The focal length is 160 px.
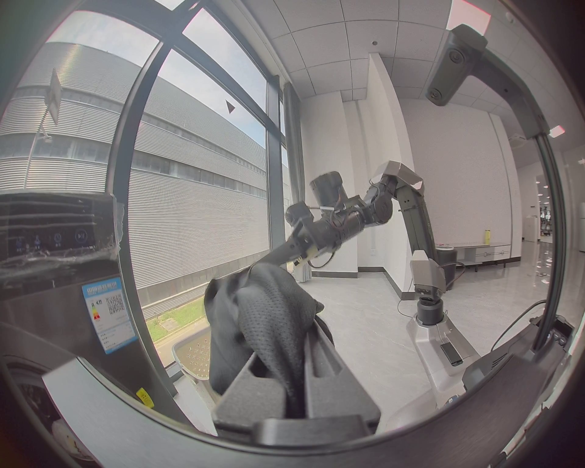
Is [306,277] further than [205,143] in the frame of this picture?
Yes

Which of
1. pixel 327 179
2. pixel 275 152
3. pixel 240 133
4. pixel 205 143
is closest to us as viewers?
pixel 327 179

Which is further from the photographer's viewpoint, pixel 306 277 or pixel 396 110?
pixel 306 277

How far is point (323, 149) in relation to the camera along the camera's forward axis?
2.18m

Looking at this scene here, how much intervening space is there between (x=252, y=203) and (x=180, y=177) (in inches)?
28.08

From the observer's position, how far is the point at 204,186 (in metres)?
0.91

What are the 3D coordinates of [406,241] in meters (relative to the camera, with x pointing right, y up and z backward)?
(1.095, -0.075, -1.321)

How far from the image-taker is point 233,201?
117.4 centimetres

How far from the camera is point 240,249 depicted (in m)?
1.22

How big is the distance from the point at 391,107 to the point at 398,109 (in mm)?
73

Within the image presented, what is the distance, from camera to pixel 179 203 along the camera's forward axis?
2.451ft

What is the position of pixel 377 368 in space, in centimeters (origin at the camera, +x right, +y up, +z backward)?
(42.7, -67.0, -58.2)

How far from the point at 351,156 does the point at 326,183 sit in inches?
94.48

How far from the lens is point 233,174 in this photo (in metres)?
1.18

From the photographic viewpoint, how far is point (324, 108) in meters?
2.13

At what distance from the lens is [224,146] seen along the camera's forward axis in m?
1.07

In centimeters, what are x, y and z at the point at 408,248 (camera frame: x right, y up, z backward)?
(110.6, -14.1, -130.0)

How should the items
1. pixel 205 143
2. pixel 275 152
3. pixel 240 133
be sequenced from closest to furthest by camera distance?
1. pixel 205 143
2. pixel 240 133
3. pixel 275 152

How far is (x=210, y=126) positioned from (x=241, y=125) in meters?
0.43

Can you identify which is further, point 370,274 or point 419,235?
point 370,274

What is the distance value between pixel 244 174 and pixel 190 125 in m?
0.61

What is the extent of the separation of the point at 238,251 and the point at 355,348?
103.7 cm

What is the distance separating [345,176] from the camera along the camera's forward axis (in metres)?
2.12
